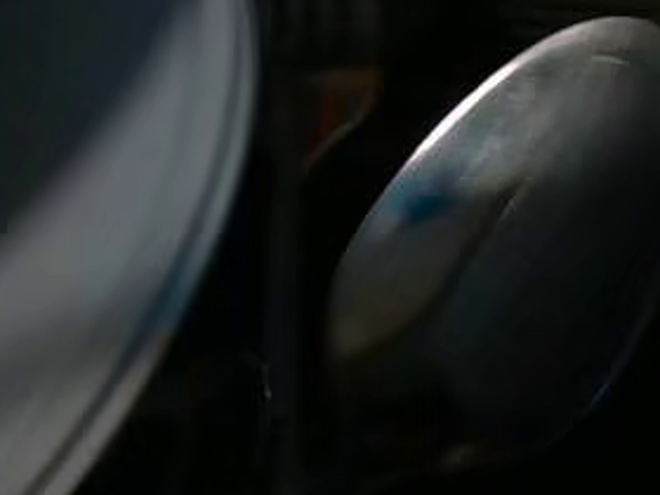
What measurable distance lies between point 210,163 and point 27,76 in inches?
1.39

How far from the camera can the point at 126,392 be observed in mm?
129

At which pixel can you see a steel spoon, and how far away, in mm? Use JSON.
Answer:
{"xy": [522, 243], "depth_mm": 121}

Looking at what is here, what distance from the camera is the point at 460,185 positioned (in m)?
0.125

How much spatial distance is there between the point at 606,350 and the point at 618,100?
0.107ft

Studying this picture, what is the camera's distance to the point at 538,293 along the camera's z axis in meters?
0.122

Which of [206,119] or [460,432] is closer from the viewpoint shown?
[460,432]

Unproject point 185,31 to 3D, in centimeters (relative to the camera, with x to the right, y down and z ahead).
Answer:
(-2.3, -3.5, 15.7)

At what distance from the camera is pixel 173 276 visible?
138mm

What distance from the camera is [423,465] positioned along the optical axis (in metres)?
0.124

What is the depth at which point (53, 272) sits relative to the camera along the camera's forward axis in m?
0.138

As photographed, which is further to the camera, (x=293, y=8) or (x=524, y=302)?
(x=293, y=8)

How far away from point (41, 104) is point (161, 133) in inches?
0.83

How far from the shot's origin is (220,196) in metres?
0.145

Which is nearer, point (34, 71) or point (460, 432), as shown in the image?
point (460, 432)

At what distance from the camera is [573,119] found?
0.397ft

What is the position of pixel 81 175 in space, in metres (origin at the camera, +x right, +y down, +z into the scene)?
(-0.035, -0.011, 0.145)
